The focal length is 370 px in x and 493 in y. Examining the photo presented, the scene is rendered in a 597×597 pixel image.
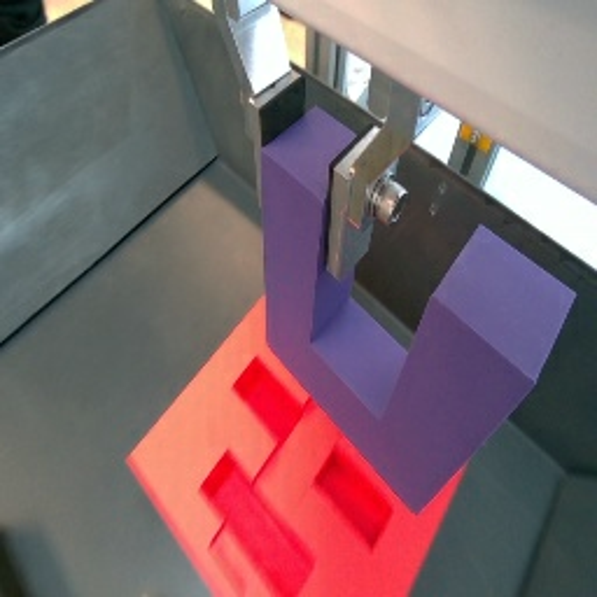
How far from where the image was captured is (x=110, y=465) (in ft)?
1.22

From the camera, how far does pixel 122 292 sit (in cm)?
46.1

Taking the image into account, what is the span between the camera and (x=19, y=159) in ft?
1.42

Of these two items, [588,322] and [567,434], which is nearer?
[588,322]

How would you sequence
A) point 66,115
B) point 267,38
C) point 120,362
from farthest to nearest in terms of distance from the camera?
point 66,115 > point 120,362 > point 267,38

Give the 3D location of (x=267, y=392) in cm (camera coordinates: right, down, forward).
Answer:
(-2.7, 7.8, 39.6)

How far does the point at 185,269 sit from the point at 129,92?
0.669 ft

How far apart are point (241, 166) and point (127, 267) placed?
0.631 ft

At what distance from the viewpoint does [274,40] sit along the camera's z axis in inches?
5.00

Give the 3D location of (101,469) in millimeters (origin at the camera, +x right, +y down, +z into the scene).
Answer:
(-195, 132, 370)

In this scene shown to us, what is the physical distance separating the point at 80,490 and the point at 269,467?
197 millimetres

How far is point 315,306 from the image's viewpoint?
0.16 metres

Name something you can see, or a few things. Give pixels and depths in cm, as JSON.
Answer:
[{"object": "red board", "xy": [243, 444], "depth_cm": 32.8}]

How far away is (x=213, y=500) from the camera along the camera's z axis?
1.139 feet

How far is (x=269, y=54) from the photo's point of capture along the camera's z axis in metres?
0.13

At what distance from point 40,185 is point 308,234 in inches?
17.66

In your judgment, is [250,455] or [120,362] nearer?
[250,455]

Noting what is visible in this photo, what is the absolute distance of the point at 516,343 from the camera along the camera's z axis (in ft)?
0.33
